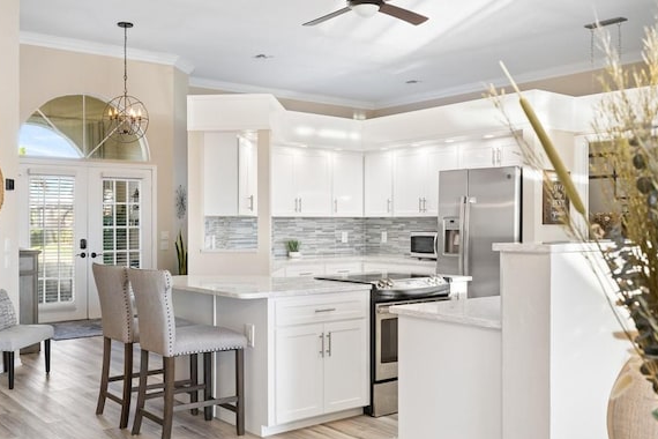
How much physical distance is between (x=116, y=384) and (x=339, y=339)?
2.11 meters

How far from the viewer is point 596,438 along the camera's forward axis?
92.2 inches

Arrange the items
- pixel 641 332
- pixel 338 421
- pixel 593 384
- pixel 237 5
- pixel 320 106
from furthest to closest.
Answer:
pixel 320 106 → pixel 237 5 → pixel 338 421 → pixel 593 384 → pixel 641 332

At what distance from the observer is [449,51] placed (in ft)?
24.4

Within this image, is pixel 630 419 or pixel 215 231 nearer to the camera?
pixel 630 419

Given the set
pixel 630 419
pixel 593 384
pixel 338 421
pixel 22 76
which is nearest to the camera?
pixel 630 419

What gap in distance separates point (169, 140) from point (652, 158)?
7905 millimetres

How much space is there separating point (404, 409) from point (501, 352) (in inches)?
25.0

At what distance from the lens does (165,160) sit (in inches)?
328

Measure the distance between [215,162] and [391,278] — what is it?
2.51 meters

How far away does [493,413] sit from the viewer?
2494 millimetres

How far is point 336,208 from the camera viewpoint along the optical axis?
26.8 feet

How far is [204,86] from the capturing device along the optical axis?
9108mm

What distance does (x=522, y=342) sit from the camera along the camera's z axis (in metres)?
2.31

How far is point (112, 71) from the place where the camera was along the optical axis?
785cm

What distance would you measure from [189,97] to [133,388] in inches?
122

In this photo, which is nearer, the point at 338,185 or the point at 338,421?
the point at 338,421

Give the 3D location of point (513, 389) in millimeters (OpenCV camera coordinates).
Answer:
(652, 604, 2356)

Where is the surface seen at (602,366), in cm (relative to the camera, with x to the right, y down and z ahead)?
(96, 52, 234)

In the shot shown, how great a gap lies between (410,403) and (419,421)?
8 centimetres

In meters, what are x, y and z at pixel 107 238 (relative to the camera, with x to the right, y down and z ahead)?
(-2.77, 0.24, 8.25)

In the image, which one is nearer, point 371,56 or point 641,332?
point 641,332

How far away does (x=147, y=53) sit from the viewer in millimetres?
7870
